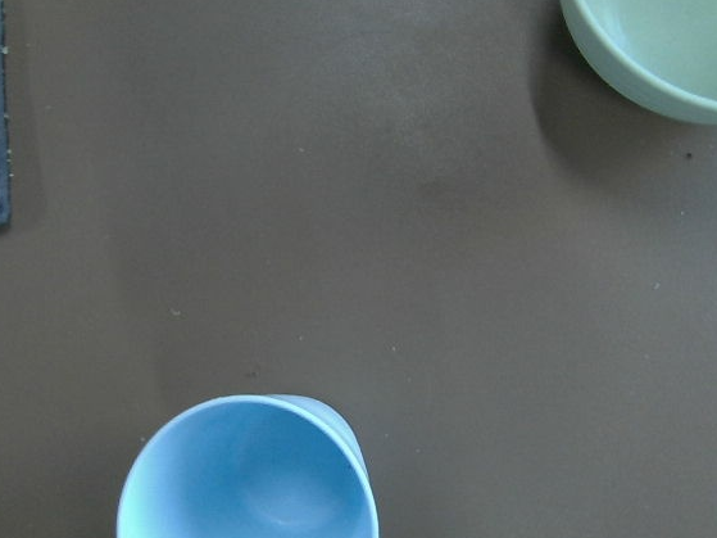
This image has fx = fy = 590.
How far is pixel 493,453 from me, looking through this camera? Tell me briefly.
Pixel 493,453 sits 9.9 inches from the camera.
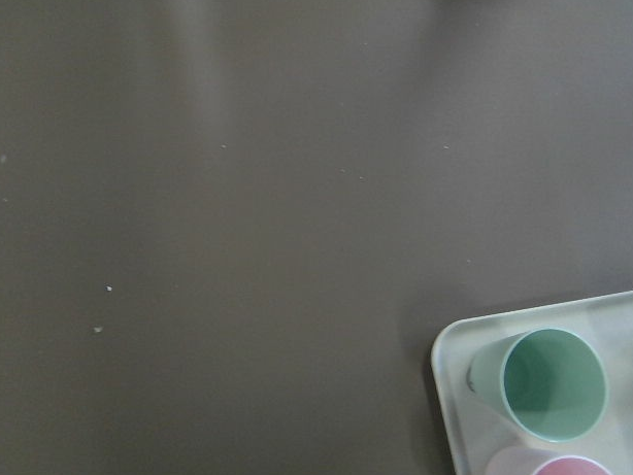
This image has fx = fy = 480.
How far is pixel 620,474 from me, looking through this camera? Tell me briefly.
Pixel 620,474 sits 15.7 inches from the camera.
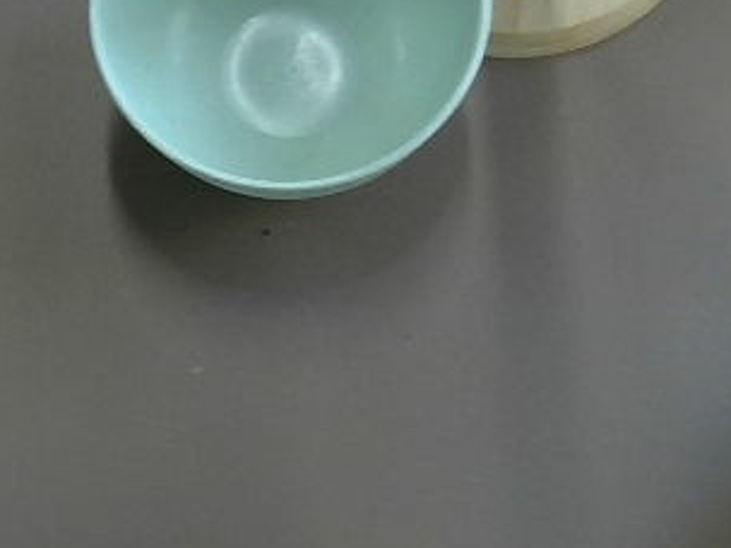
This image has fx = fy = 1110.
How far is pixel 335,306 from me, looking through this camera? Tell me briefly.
Pixel 335,306 sits 16.2 inches from the camera.
